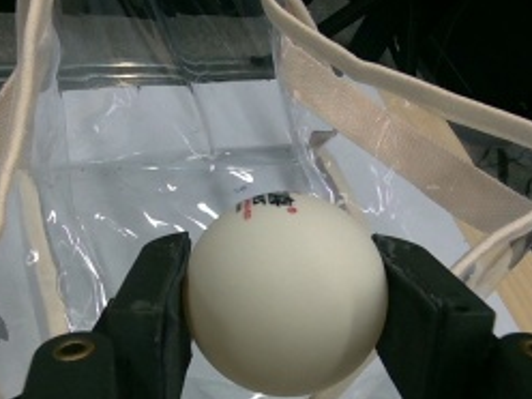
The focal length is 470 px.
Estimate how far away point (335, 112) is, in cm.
26.6
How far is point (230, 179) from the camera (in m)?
0.373
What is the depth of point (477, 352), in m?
0.071
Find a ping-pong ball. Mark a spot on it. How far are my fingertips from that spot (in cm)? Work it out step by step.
Where the fingertips would meet: at (278, 271), depth: about 11.2 cm
Ping-pong ball: at (284, 277), depth: about 8.1 cm
Forward = object depth - fingertip depth = 8.1 - 11.2 = -3.1 cm
Right of the fingertips: about -0.1 cm
Down from the fingertips: about -0.1 cm
Straight-line distance = sqrt(forward^2 + right^2 + down^2) = sqrt((-3.1)^2 + (-0.1)^2 + (-0.1)^2) = 3.1 cm
